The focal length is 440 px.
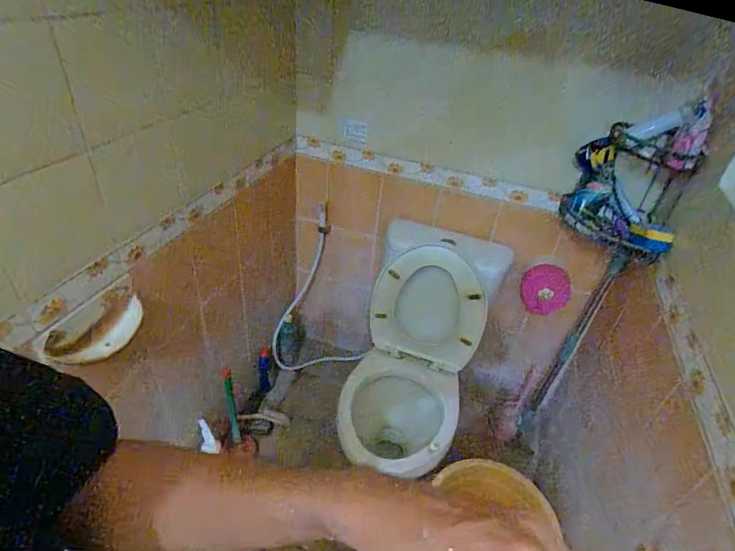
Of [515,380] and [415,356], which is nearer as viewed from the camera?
[415,356]

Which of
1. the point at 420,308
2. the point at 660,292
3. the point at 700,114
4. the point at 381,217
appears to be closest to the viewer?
the point at 700,114

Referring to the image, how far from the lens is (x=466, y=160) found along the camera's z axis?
50.78 inches

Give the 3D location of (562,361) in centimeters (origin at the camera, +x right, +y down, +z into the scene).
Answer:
(68.7, 30.4, 153.7)

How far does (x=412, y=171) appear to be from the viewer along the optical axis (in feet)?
4.48

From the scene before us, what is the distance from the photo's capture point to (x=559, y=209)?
52.42 inches

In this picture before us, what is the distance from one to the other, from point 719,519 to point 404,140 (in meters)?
1.07

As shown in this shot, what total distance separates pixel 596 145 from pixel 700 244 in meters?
0.35

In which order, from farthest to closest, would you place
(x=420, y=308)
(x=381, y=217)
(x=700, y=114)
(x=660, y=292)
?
(x=381, y=217), (x=420, y=308), (x=660, y=292), (x=700, y=114)

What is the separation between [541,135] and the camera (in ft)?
3.83

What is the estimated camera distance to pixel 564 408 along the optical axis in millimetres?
1467

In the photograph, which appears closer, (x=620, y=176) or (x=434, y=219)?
(x=620, y=176)

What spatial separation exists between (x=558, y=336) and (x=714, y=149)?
77.0 centimetres

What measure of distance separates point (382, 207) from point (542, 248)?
561 mm

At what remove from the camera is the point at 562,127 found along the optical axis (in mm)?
1142

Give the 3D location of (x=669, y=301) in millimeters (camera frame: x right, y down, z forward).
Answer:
(749, 65, 1079)

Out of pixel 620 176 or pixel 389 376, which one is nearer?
pixel 620 176

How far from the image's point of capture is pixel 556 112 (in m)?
1.11

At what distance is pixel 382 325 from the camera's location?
4.682ft

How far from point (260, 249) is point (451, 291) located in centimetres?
57.8

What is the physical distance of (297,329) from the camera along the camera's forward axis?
1757 mm

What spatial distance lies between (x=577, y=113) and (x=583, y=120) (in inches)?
1.14

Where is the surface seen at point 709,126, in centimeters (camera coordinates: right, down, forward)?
(76.3, -33.2, 97.2)
